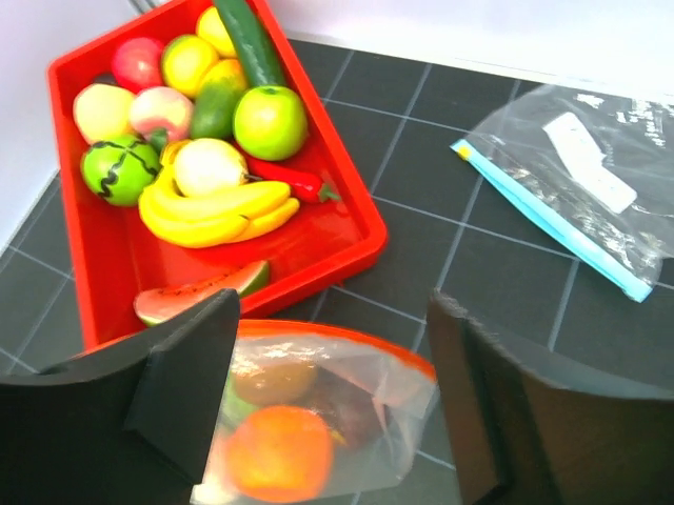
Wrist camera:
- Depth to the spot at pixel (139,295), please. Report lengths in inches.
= 18
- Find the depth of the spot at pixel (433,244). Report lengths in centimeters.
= 42
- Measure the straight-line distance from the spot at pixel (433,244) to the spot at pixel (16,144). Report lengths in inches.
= 22
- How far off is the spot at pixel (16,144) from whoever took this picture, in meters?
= 0.55
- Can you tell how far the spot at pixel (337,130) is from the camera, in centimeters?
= 49
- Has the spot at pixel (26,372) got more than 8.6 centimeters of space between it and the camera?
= no
